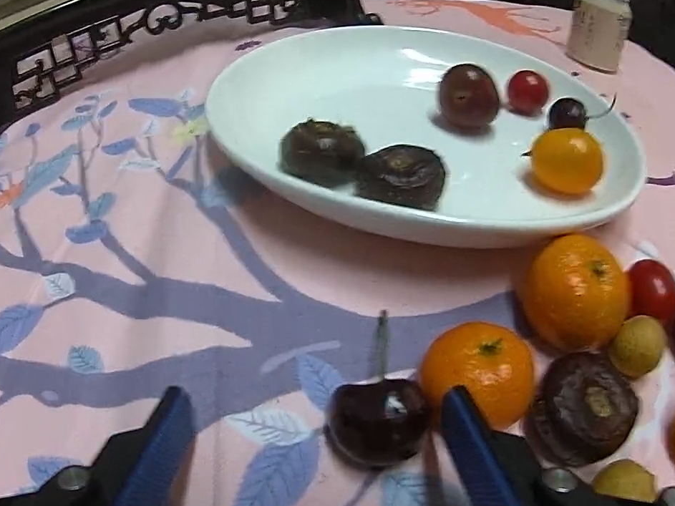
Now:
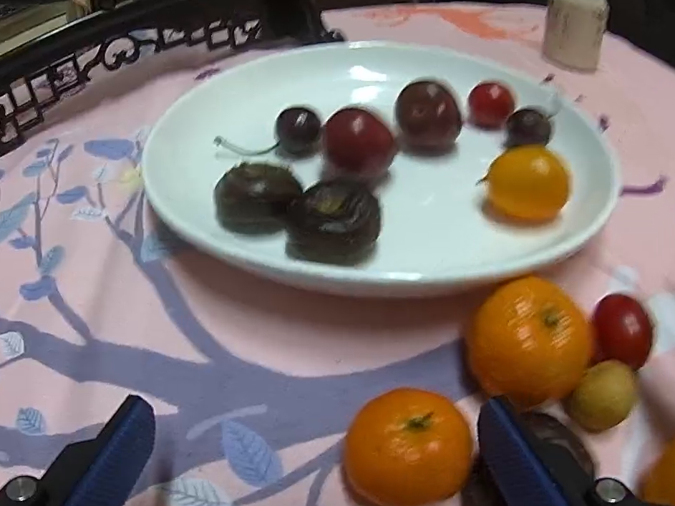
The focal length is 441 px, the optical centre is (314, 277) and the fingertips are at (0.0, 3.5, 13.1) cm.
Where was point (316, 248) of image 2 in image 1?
[386, 199]
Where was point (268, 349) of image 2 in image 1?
[338, 290]
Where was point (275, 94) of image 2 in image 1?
[325, 66]
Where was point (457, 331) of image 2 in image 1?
[509, 283]
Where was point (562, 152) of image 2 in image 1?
[596, 136]
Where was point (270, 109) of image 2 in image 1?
[322, 79]
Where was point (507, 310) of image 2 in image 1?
[561, 259]
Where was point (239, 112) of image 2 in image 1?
[294, 77]
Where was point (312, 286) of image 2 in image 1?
[388, 230]
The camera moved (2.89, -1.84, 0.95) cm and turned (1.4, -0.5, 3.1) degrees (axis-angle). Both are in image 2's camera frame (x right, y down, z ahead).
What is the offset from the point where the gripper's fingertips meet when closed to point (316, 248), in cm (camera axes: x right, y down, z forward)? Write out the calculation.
In image 1: (386, 199)
Lens distortion: small
Without the rotation = (386, 199) rotated by (-1.4, 0.5, -3.1) degrees = (386, 206)
Parallax in x = 386 - 316 = 70 px
Pixels from centre = 386 - 314 = 72 px
Depth = (focal length × move right - pixels from centre × move ahead) / parallax = (441 × 2.89 - 72 × 0.95) / 70 = (1274.49 - 68.4) / 70 = 1206.09 / 70 = 17.2 cm
Right of the camera = (x - centre x) × depth / focal length = (316 - 314) × 17.2 / 441 = 0.1 cm
Down from the camera = (y - centre y) × depth / focal length = (248 - 277) × 17.2 / 441 = -1.1 cm
From the fingertips = (right, down, depth) - fingertips = (0.1, -1.1, 17.2) - (0.0, 3.5, 13.1) = (0.1, -4.6, 4.1) cm
If I closed now, would that point be between the fingertips? no
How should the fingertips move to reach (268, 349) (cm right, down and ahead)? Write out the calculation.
In image 1: (338, 290)
Lens distortion: small
Without the rotation = (338, 290) rotated by (-1.4, 0.5, -3.1) degrees = (343, 299)
Parallax in x = 343 - 268 = 75 px
Pixels from centre = 343 - 314 = 29 px
Depth = (focal length × move right - pixels from centre × move ahead) / parallax = (441 × 2.89 - 29 × 0.95) / 75 = (1274.49 - 27.55) / 75 = 1246.94 / 75 = 16.6 cm
Right of the camera = (x - centre x) × depth / focal length = (268 - 314) × 16.6 / 441 = -1.7 cm
Down from the camera = (y - centre y) × depth / focal length = (349 - 277) × 16.6 / 441 = 2.7 cm
From the fingertips = (right, down, depth) - fingertips = (-1.7, 2.7, 16.6) - (0.0, 3.5, 13.1) = (-1.7, -0.8, 3.5) cm
If I closed now, would that point be between the fingertips? no
